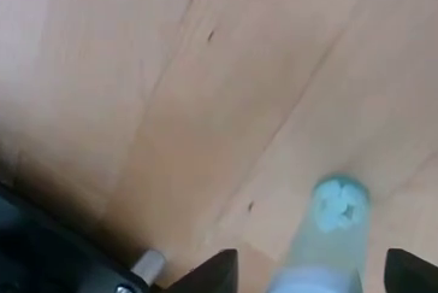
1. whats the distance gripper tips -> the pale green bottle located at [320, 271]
9 mm
